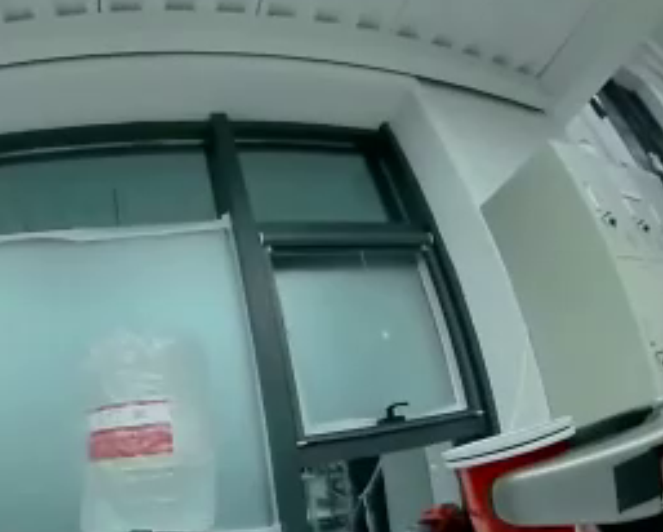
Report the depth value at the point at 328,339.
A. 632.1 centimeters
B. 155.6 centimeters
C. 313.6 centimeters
B
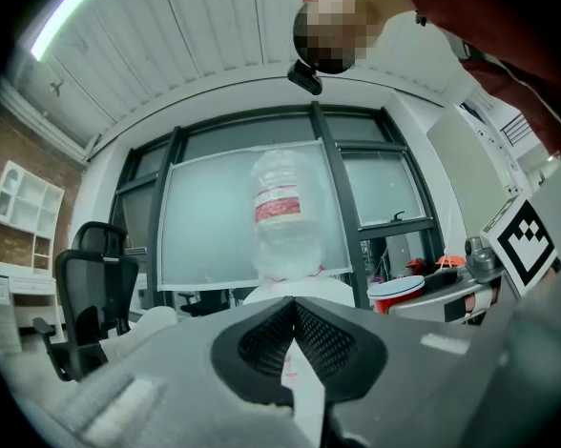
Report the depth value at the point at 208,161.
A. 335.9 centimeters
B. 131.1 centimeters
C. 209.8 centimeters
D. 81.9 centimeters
B
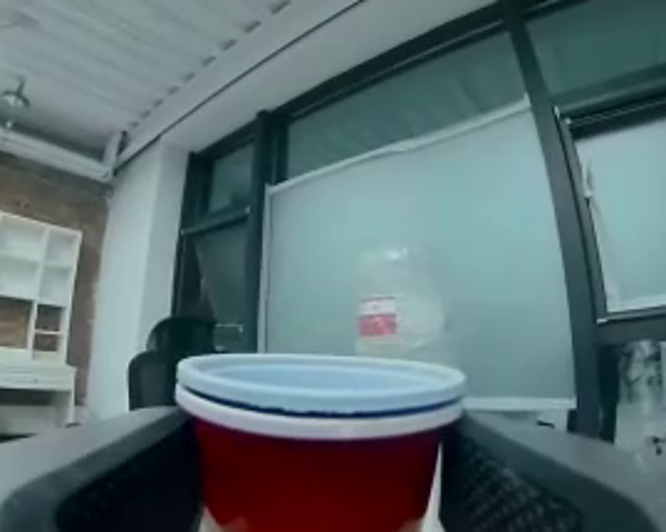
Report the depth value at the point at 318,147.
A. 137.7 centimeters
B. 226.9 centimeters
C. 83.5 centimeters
B
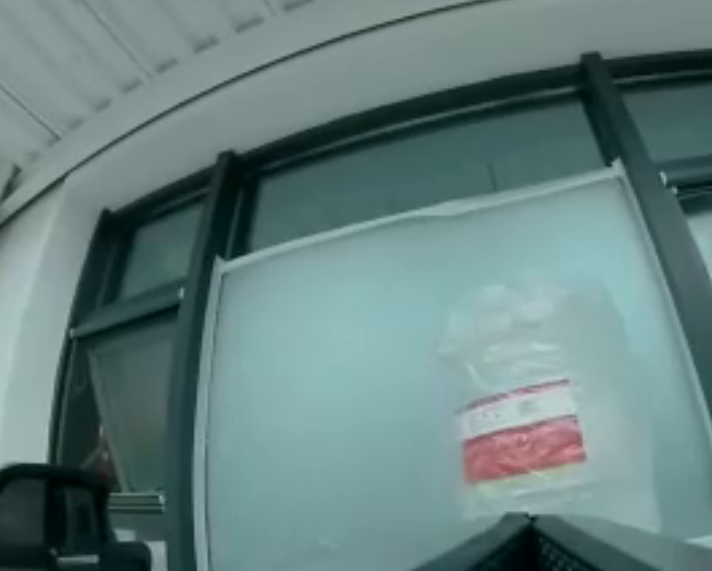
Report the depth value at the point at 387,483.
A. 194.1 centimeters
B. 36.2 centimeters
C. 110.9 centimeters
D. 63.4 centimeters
C
